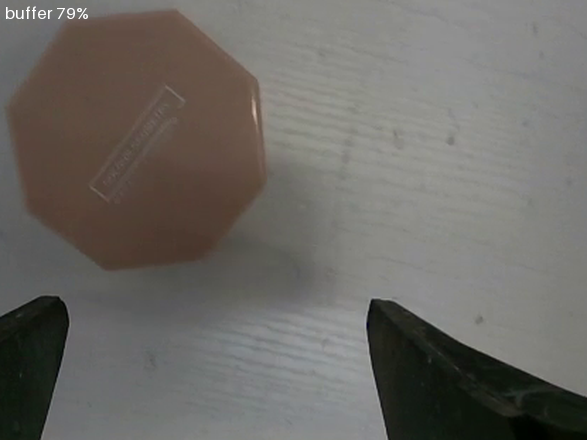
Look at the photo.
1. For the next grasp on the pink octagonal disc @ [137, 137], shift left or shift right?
left
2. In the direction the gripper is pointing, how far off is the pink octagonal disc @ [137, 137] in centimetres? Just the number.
2.9
